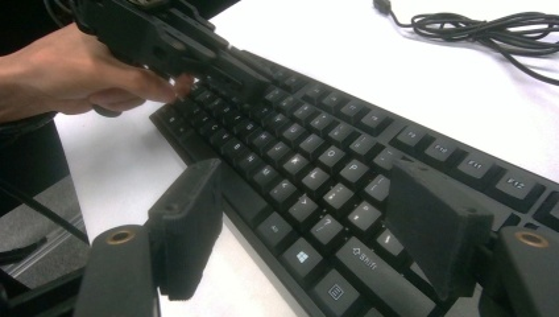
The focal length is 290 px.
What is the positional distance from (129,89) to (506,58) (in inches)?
11.55

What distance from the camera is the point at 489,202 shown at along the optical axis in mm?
139

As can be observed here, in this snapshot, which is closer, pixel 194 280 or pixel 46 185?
pixel 194 280

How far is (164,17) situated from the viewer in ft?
0.69

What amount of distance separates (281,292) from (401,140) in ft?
0.37

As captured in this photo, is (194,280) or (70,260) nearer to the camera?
(194,280)

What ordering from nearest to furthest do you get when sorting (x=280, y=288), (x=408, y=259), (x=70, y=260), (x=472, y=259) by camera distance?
(x=472, y=259) → (x=408, y=259) → (x=280, y=288) → (x=70, y=260)

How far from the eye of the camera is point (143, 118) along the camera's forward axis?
1.055ft

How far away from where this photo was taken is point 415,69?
25.0 centimetres

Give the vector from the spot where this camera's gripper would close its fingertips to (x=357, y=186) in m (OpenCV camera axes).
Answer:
(0.037, 0.010, 0.054)

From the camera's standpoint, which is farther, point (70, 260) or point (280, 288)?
point (70, 260)

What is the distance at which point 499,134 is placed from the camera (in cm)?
18.5

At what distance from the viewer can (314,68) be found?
0.963 feet

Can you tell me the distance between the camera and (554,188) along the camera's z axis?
134 mm

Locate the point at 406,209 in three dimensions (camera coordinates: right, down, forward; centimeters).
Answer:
(3.9, 1.5, 8.6)

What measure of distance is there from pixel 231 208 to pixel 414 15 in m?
0.28

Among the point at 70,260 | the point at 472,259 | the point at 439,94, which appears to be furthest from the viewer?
the point at 70,260

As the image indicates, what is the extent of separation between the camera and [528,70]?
202 millimetres

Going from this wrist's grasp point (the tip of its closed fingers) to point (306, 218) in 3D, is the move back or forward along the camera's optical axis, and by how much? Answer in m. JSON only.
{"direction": "forward", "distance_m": 0.049}

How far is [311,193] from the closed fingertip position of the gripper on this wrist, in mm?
63

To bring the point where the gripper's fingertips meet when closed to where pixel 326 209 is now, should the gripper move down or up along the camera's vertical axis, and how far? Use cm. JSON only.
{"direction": "down", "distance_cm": 2.3}

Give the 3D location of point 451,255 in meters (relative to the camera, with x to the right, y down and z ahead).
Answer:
(0.040, 0.023, 0.066)

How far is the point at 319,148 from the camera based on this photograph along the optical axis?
7.57 inches

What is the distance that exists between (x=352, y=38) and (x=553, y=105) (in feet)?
0.61

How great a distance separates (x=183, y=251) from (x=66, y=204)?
1.49 meters

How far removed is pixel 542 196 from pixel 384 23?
246mm

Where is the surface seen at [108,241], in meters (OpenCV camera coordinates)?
(-0.038, 0.018, 0.063)
